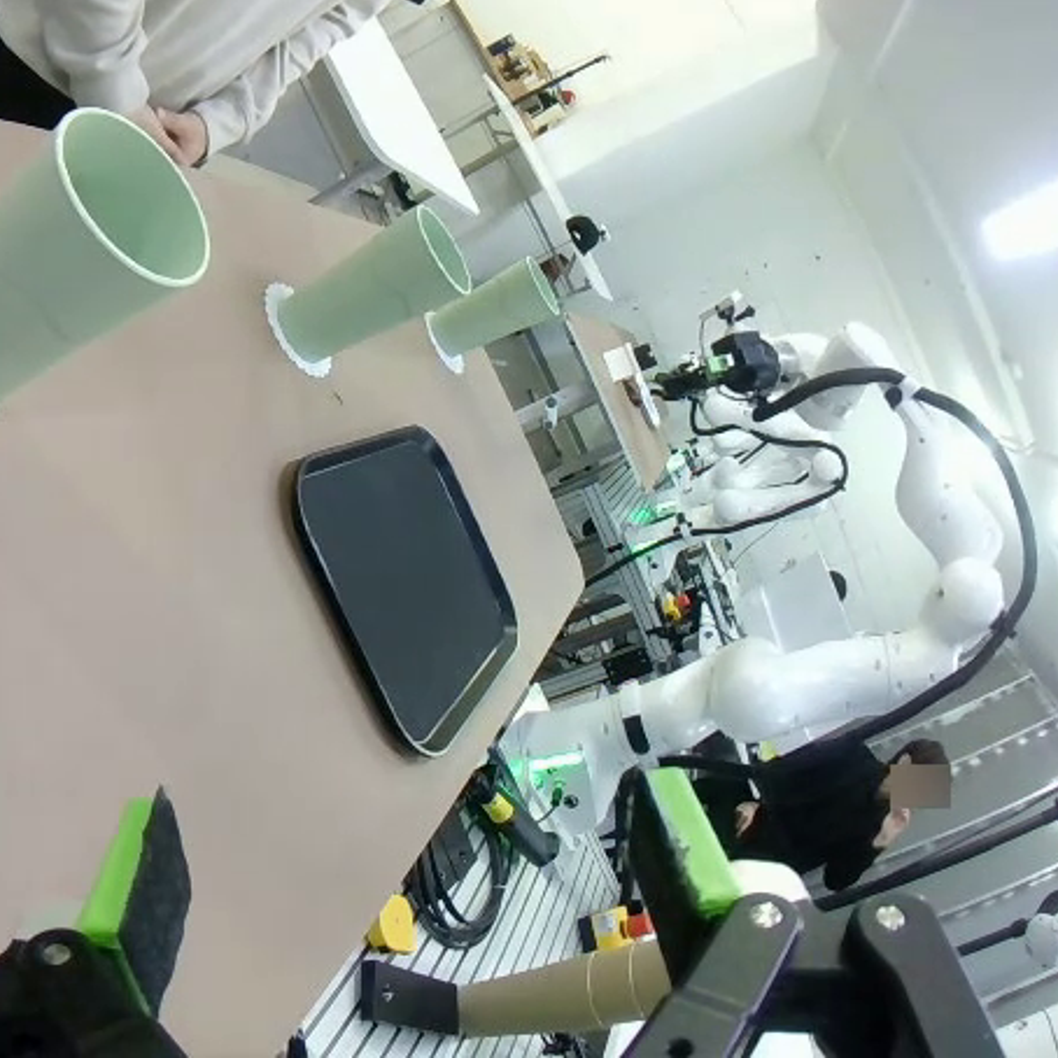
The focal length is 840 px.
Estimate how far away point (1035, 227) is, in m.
2.36
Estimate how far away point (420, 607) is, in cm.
75.5
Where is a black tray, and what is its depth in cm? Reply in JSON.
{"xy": [395, 544], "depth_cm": 75.9}
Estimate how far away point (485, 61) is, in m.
4.12
